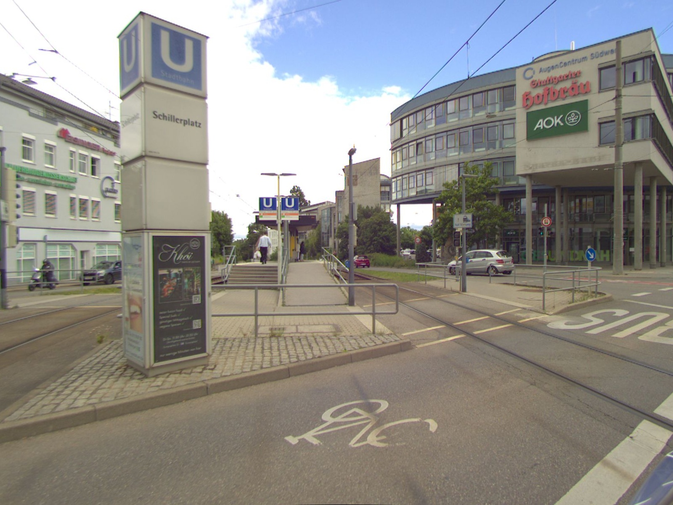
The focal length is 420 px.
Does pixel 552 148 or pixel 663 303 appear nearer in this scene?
pixel 663 303

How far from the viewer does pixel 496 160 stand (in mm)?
40122

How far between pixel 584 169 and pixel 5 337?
33064mm

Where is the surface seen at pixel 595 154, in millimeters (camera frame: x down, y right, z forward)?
(-6246, 17232, 27290)

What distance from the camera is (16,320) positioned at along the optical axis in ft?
28.9

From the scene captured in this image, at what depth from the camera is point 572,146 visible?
28.3m

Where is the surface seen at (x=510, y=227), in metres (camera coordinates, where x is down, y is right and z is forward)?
(-2.51, 17.99, 42.87)

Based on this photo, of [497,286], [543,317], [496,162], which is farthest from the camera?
[496,162]

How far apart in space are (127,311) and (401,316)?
5901mm

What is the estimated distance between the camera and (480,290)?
582 inches

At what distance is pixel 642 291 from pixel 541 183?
26.6 metres

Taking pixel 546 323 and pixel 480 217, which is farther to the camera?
pixel 480 217

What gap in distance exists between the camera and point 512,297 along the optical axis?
1261cm

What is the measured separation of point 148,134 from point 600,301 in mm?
11849

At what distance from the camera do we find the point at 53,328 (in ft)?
26.0

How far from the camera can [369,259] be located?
2120 inches

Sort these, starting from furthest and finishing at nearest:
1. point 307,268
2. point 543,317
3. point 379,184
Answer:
point 379,184
point 307,268
point 543,317

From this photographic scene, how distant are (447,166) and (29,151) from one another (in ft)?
116

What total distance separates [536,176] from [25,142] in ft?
119

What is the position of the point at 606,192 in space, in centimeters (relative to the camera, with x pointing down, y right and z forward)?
(-560, 2650, 4031)

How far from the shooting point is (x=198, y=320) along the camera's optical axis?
8.74m

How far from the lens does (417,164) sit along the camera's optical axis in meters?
47.0

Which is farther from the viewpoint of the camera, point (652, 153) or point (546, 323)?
point (652, 153)
